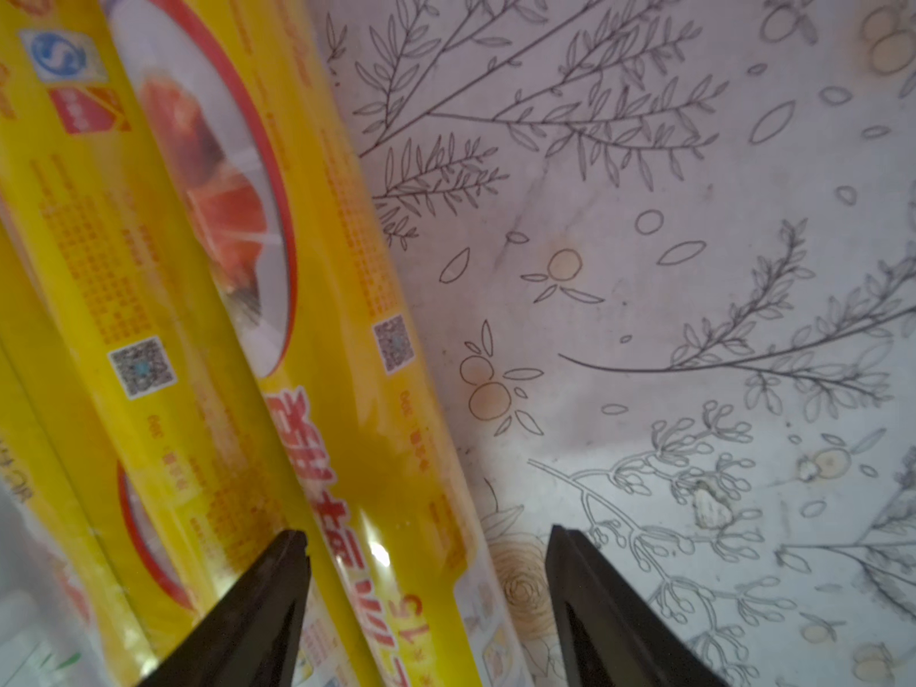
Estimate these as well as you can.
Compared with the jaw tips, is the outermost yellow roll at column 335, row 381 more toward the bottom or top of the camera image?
top

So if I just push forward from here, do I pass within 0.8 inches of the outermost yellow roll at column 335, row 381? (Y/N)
N

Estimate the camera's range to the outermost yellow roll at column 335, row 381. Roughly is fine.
roughly 3 inches

